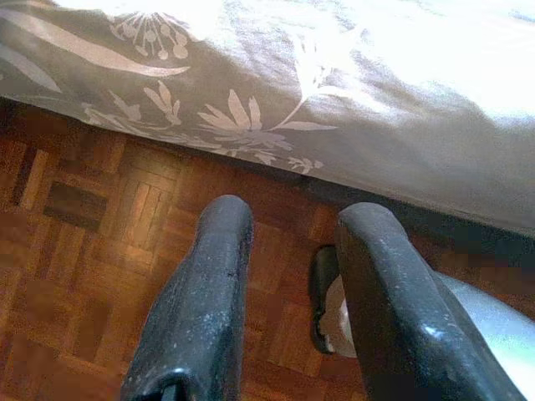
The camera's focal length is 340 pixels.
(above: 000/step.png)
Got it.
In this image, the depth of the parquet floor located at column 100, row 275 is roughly 699 mm.
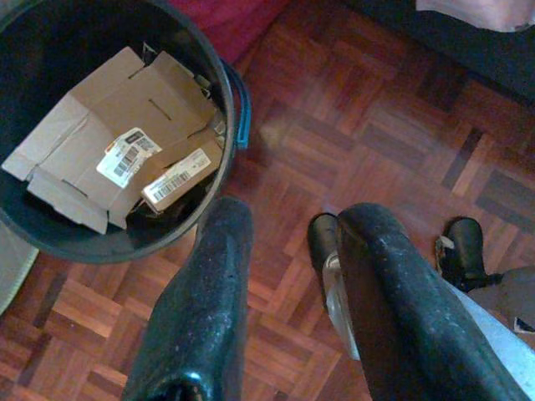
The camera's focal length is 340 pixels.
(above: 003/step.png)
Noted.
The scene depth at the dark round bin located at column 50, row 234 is 394 mm.
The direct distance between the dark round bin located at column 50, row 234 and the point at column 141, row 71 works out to 223 mm.
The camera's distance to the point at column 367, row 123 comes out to 640 mm.
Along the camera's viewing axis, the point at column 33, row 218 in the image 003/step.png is 396 mm out.
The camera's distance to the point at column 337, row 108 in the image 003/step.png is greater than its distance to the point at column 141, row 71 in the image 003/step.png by 220 mm.
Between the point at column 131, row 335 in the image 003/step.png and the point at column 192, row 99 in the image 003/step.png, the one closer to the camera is the point at column 192, row 99 in the image 003/step.png.
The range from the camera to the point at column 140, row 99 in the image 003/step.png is 447 mm.
